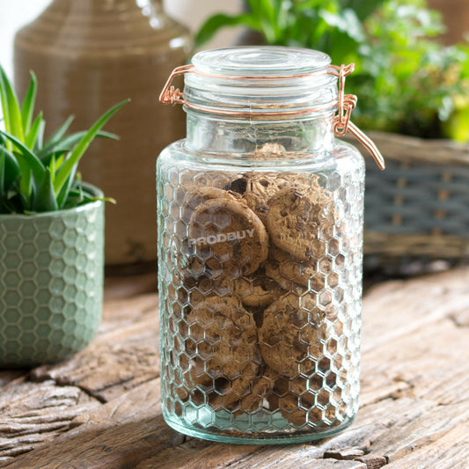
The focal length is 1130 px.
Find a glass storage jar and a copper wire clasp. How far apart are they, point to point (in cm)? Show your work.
Glass storage jar: at (262, 251), depth: about 66.6 cm
Copper wire clasp: at (340, 102), depth: about 67.5 cm
Difference in the image plane: about 10.1 cm
Depth difference = 67.5 - 66.6 = 0.9 cm
Total distance = sqrt(difference in the image plane^2 + depth difference^2) = sqrt(10.1^2 + 0.9^2) = 10.1 cm
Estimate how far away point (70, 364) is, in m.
0.825
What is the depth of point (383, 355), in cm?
85.4
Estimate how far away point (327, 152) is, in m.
0.693
